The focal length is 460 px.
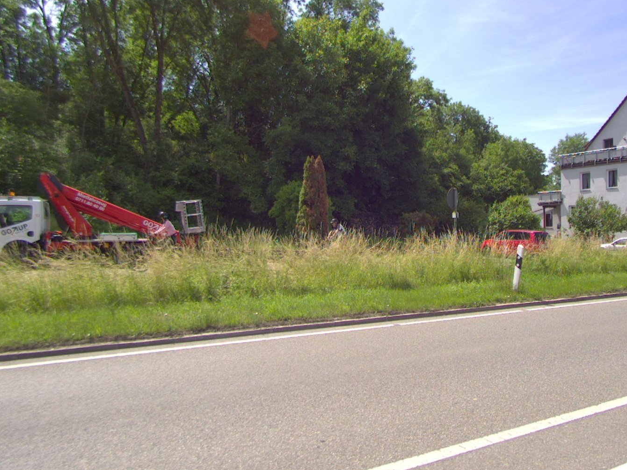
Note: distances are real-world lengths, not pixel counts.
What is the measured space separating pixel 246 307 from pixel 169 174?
25898 millimetres

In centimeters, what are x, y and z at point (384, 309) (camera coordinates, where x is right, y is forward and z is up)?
(121, 769, -121)

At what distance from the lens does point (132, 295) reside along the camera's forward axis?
25.8 ft

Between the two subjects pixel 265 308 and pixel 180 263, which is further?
pixel 180 263

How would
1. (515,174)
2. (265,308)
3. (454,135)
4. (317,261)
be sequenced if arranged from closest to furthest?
(265,308) < (317,261) < (515,174) < (454,135)

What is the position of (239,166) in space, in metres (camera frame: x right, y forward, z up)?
(-5.78, 37.04, 5.20)

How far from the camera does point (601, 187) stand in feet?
128

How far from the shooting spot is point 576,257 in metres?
13.1

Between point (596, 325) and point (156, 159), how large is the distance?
30697 millimetres

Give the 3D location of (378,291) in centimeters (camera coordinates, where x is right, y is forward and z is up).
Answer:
(129, 912, -108)

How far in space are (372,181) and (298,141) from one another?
257 inches

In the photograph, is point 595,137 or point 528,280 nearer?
point 528,280

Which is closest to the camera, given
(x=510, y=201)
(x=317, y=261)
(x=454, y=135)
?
(x=317, y=261)

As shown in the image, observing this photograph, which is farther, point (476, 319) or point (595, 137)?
point (595, 137)

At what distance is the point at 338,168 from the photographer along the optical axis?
104 ft

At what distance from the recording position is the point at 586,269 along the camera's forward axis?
13476 millimetres

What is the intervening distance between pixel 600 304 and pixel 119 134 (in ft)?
106

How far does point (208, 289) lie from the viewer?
8407mm

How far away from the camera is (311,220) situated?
20.6m

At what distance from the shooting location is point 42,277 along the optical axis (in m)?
7.93

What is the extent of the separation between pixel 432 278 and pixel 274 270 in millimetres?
3776

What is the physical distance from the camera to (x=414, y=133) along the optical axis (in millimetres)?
36280

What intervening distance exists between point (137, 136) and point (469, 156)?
57.2 metres
